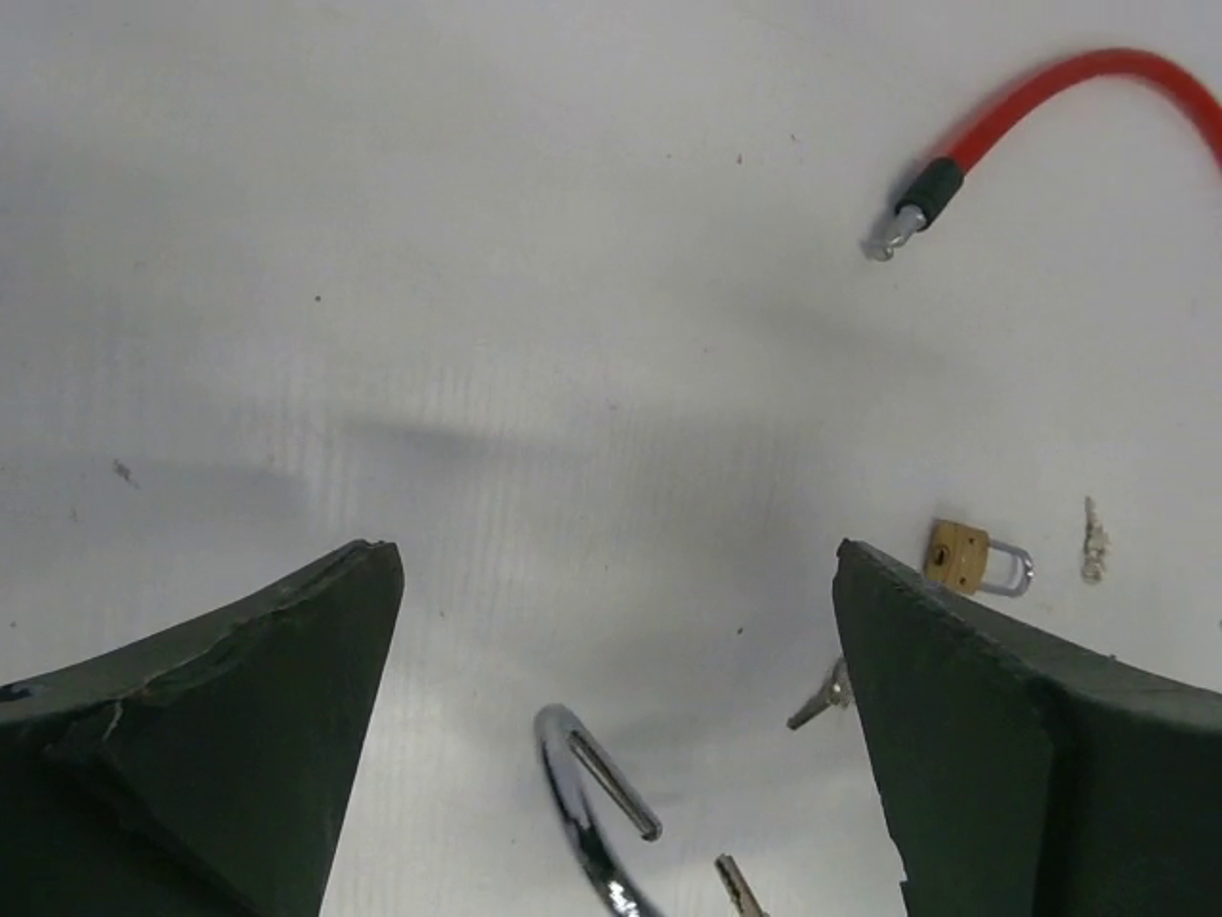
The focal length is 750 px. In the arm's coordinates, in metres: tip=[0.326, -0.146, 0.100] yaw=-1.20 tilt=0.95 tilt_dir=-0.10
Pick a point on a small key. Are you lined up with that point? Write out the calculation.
Small key: at (722, 860)
Going straight down, the gripper lands at: (462, 511)
Gap right in the image ≈ 0.104 m
Gap up in the image ≈ -0.141 m
Image right, in the arm's axes = (cos(yaw), sin(yaw)) = (cos(-1.20), sin(-1.20)) = (0.362, -0.932)
Image up, in the arm's axes = (-sin(yaw), cos(yaw)) = (0.932, 0.362)
Move = gap right * image right + gap up * image up = 0.104 * (0.362, -0.932) + (-0.141) * (0.932, 0.362) = (-0.094, -0.148) m
Target = tip + move = (0.326, -0.146) + (-0.094, -0.148) = (0.232, -0.294) m
Distance to move = sqrt((-0.094)^2 + (-0.148)^2) = 0.175 m
Lined up (within 0.02 m)? 0.175 >= 0.02, so no
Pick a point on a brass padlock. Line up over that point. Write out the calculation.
Brass padlock: at (957, 558)
Going straight down, the gripper lands at: (462, 511)
Gap right in the image ≈ 0.217 m
Gap up in the image ≈ -0.032 m
Image right, in the arm's axes = (cos(yaw), sin(yaw)) = (cos(-1.20), sin(-1.20)) = (0.362, -0.932)
Image up, in the arm's axes = (-sin(yaw), cos(yaw)) = (0.932, 0.362)
Move = gap right * image right + gap up * image up = 0.217 * (0.362, -0.932) + (-0.032) * (0.932, 0.362) = (0.049, -0.214) m
Target = tip + move = (0.326, -0.146) + (0.049, -0.214) = (0.375, -0.360) m
Distance to move = sqrt(0.049^2 + (-0.214)^2) = 0.220 m
Lined up before moving (within 0.02 m)? 0.220 >= 0.02, so no
